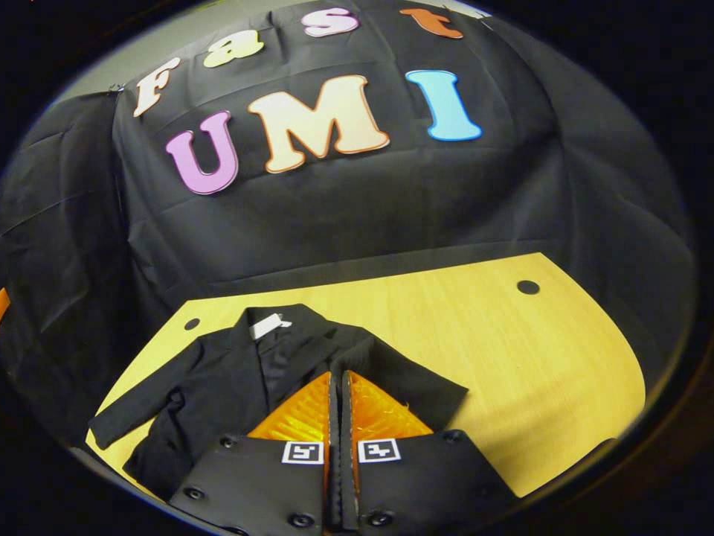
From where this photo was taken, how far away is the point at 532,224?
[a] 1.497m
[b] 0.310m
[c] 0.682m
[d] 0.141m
c
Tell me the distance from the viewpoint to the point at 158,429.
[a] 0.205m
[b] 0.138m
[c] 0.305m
a
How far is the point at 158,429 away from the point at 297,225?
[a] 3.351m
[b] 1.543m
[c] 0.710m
c
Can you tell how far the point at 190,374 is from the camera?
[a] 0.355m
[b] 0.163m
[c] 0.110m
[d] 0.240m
a
